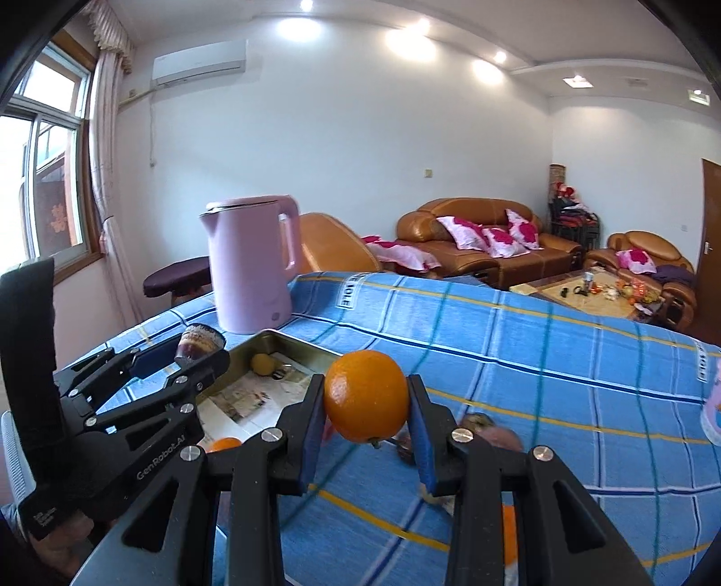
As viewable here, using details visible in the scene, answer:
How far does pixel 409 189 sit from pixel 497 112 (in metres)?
1.752

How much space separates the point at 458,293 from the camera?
0.381 metres

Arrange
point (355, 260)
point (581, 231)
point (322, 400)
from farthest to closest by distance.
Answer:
point (581, 231), point (355, 260), point (322, 400)

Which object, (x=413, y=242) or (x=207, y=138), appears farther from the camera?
(x=413, y=242)

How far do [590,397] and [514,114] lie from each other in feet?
12.876

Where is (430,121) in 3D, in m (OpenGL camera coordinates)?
(0.661, 1.885, -2.234)

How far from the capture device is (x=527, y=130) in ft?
8.866

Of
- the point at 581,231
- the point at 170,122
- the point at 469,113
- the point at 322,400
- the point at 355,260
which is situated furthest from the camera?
the point at 581,231

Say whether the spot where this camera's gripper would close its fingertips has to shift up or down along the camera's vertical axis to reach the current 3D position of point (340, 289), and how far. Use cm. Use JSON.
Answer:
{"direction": "up", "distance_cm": 7.2}

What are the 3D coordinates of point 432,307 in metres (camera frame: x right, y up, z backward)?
(0.096, 0.004, -0.382)

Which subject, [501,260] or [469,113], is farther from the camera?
[469,113]

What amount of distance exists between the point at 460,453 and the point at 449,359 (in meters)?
0.282

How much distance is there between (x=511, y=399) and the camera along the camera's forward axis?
26.0cm

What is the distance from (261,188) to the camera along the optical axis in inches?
75.86

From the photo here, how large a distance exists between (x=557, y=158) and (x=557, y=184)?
24.27 inches

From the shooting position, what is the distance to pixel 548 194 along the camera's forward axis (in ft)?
10.549

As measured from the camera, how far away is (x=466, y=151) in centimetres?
249.7

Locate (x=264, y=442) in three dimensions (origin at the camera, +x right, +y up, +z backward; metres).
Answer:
(-0.029, -0.038, -0.070)

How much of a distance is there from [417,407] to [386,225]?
2.527 metres

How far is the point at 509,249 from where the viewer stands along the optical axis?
2145mm

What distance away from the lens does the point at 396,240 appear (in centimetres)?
244.3

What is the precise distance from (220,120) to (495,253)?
2497mm

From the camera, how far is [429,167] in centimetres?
242.3

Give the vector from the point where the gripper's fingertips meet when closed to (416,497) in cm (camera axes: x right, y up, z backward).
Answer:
(3.9, -10.7, -4.6)

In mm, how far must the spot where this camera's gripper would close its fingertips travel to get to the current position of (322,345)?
263

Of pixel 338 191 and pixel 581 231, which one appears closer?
pixel 338 191

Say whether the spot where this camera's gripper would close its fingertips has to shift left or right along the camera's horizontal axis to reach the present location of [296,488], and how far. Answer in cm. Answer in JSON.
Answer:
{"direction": "left", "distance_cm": 1.9}
